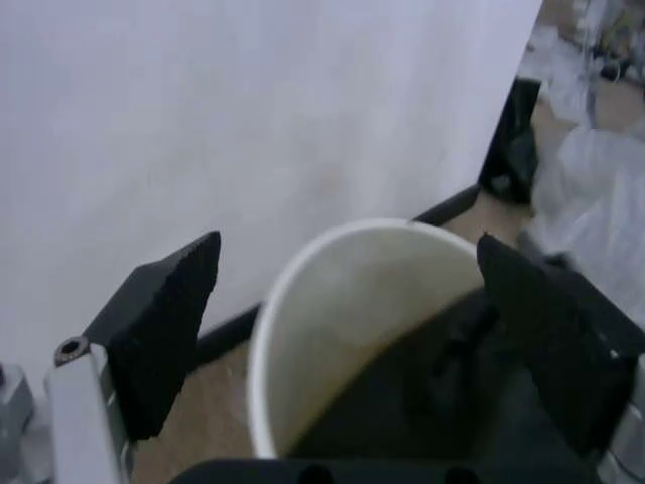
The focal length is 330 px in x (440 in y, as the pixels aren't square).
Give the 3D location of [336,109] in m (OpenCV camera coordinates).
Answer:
(0.019, -0.132, 0.427)

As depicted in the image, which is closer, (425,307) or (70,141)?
(70,141)

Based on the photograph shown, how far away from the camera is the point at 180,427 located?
464 mm

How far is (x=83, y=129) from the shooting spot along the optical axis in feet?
0.914

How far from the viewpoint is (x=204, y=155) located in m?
0.354

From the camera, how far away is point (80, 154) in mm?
286

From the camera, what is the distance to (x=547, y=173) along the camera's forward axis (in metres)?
0.775

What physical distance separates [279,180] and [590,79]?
1521mm

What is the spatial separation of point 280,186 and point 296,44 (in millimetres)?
136

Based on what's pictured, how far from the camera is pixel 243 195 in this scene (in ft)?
1.340

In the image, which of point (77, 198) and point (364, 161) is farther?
point (364, 161)

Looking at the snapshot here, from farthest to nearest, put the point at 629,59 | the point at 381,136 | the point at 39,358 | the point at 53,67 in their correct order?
the point at 629,59 → the point at 381,136 → the point at 39,358 → the point at 53,67

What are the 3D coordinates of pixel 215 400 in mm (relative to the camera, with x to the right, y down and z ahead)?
(-161, 178, 491)

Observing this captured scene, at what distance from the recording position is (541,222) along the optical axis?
2.333 ft

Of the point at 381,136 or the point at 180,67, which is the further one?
the point at 381,136

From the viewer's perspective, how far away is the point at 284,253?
0.506m

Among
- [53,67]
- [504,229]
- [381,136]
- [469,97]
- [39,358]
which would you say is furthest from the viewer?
[504,229]

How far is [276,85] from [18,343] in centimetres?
33.9

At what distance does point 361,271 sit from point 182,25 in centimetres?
24.1

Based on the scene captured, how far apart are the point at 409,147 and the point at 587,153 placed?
51.8cm

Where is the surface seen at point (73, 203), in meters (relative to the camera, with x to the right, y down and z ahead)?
(-0.232, -0.028, 0.301)

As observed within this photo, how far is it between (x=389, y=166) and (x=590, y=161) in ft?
1.771

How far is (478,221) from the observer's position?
77.6 centimetres
